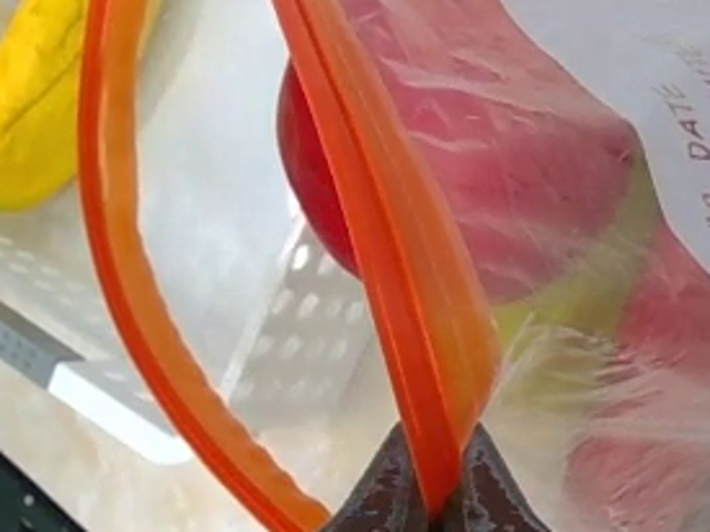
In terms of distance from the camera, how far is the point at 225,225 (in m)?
0.437

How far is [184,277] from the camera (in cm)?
44.4

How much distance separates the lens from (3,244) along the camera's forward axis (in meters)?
0.455

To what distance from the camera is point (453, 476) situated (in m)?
0.118

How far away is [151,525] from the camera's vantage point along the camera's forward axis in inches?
17.44

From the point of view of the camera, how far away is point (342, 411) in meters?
0.405
